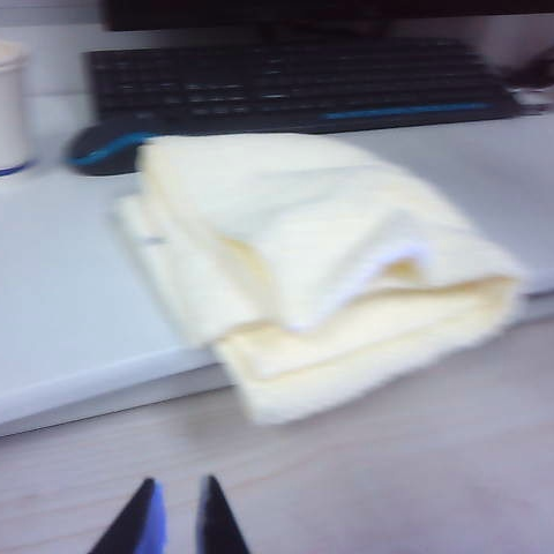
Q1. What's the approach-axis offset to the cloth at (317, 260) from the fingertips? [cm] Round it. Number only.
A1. 16

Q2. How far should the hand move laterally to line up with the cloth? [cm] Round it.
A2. 5 to the right

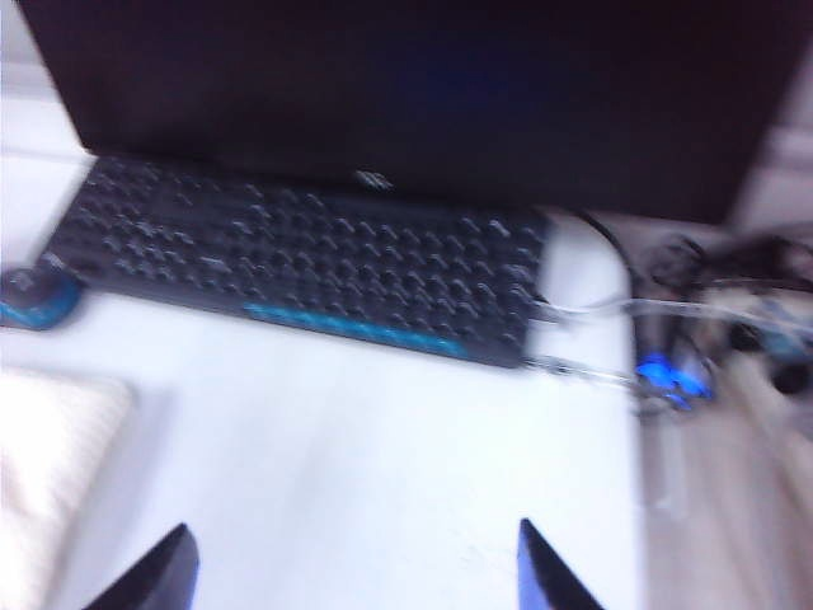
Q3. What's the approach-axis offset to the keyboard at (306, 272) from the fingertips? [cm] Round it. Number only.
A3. 36

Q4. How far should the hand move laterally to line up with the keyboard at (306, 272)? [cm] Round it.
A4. 9 to the left

